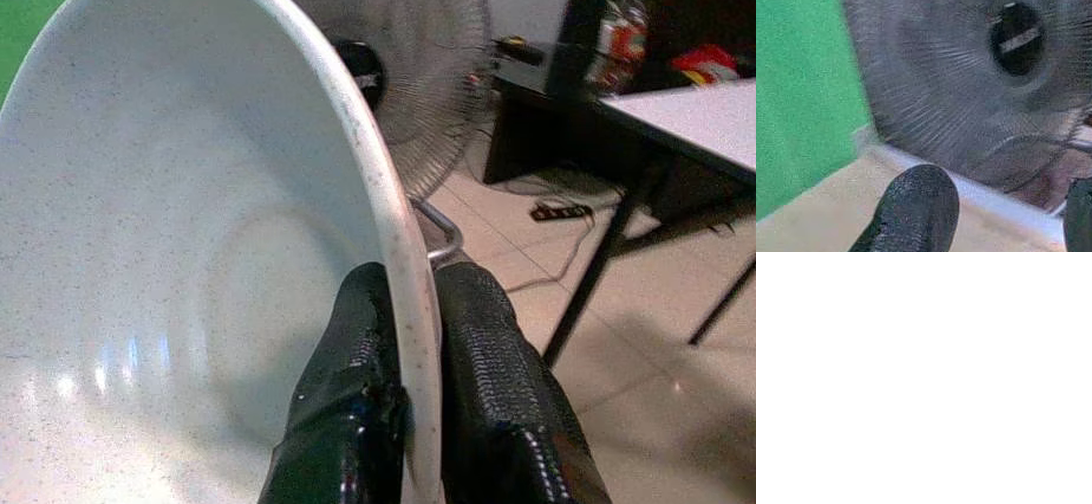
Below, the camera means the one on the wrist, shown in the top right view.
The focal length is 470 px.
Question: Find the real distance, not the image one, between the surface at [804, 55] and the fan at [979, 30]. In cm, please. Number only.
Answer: 24.6

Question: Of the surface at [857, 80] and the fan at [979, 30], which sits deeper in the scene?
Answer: fan at [979, 30]

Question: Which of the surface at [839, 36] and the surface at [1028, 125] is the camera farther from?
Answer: surface at [1028, 125]

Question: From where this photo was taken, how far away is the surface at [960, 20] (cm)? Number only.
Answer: 56.0

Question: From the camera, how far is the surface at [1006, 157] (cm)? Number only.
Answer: 71.1

